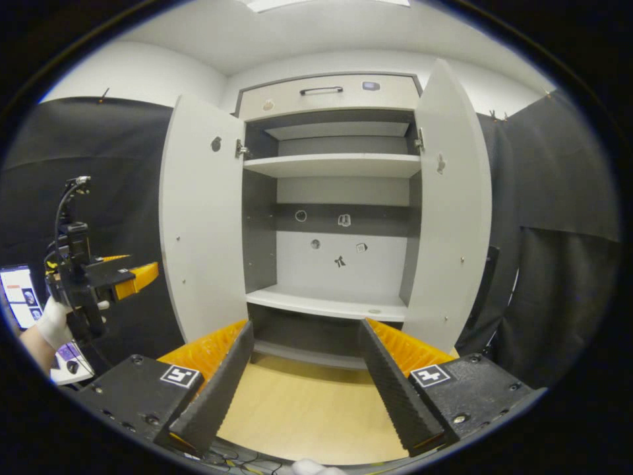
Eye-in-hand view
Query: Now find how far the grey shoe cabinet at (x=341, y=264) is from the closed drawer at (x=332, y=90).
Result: About 71.6 centimeters.
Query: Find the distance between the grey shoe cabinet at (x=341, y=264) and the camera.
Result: About 86.2 centimeters.
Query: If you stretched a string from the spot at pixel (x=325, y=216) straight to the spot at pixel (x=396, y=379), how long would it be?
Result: About 79.5 centimeters.
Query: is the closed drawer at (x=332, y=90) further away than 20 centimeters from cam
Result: Yes.
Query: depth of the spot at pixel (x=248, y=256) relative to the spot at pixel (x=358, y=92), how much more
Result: About 22.8 centimeters.
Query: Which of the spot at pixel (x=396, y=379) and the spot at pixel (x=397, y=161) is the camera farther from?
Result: The spot at pixel (x=397, y=161).
